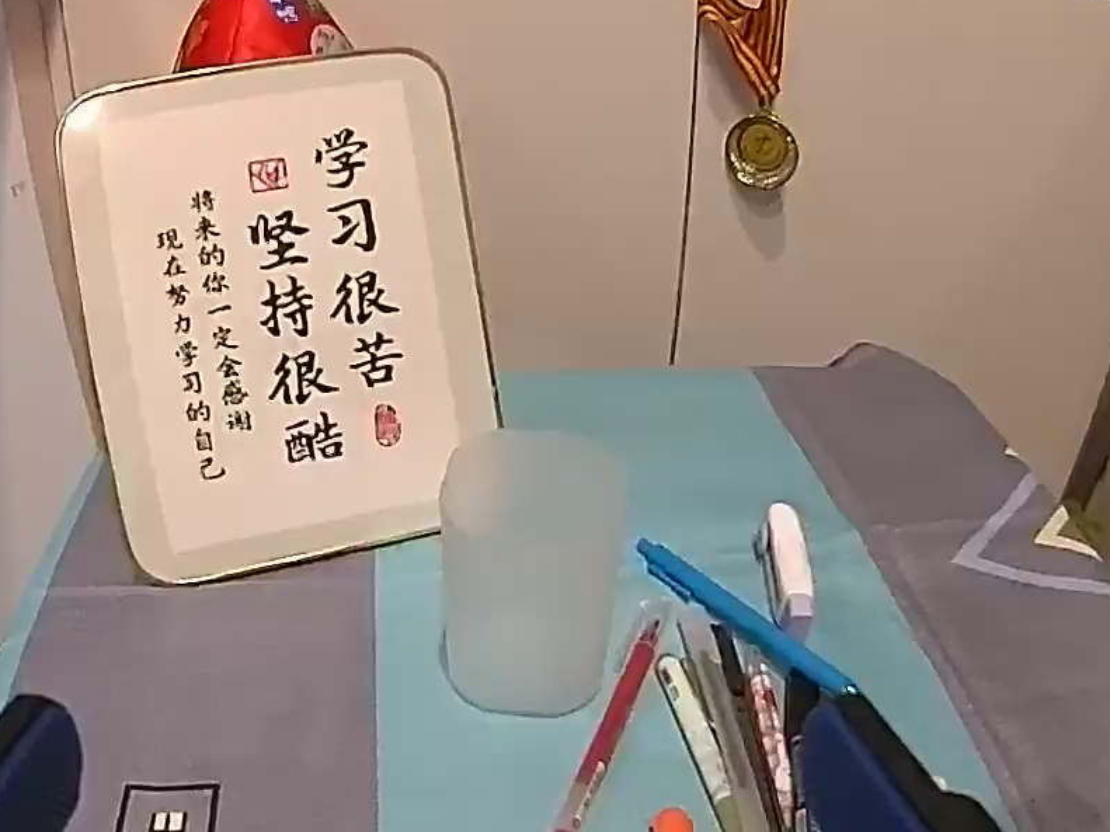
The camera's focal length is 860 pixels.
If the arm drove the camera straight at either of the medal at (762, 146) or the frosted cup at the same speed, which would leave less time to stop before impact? The frosted cup
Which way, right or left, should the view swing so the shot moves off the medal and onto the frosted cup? Left
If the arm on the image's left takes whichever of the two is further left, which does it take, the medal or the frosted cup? The frosted cup
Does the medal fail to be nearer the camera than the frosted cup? Yes
